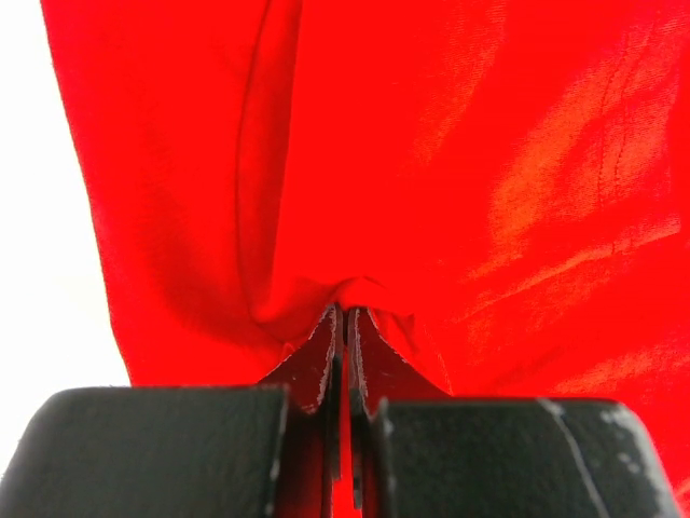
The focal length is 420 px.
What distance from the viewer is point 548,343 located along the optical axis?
0.15m

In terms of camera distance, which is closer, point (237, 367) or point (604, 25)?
point (604, 25)

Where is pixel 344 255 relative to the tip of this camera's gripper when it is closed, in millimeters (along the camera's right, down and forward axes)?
(0, -20, -15)

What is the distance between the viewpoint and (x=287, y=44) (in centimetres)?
11.9

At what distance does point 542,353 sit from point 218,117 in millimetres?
136

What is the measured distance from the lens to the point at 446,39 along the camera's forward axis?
0.386ft

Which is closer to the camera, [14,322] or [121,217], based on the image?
[121,217]

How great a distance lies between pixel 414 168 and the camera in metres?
0.13

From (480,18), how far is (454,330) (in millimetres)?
98

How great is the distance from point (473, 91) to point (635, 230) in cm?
7.3

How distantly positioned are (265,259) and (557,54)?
4.19 inches

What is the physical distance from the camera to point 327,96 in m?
0.12

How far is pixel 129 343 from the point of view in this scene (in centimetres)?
14.4

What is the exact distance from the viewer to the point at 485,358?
15.3cm

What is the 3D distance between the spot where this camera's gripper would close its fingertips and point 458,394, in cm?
5.3

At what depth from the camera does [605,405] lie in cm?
3.4

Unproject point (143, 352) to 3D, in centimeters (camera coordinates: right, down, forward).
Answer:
(-7.1, 3.2, 14.4)

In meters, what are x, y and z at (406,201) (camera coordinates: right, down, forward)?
(0.017, -0.018, 0.131)

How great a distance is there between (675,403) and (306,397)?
15.5 cm

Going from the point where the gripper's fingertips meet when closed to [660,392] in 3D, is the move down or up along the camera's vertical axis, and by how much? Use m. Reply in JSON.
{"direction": "down", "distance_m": 0.029}

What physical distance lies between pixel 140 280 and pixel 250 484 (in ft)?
0.40

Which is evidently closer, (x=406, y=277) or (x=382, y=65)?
(x=382, y=65)

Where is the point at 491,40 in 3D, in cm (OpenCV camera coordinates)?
(4.0, -6.2, 11.9)

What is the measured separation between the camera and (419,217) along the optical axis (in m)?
0.13

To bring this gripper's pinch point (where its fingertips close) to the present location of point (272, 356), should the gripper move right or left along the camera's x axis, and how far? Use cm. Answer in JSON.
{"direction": "left", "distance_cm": 2.6}
